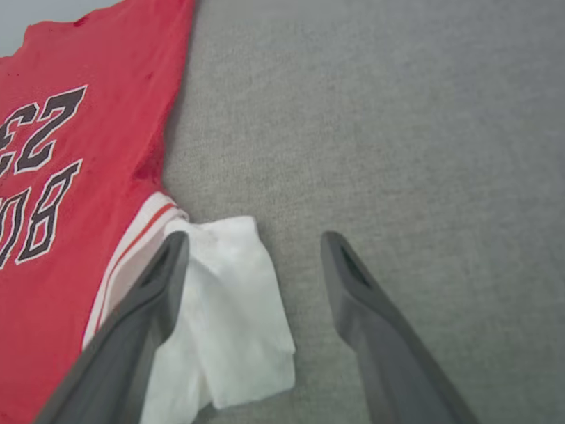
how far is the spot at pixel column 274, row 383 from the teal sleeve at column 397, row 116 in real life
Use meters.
Not in frame
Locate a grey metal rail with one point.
Can't see any grey metal rail
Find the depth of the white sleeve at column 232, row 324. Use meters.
Approx. 0.137 metres
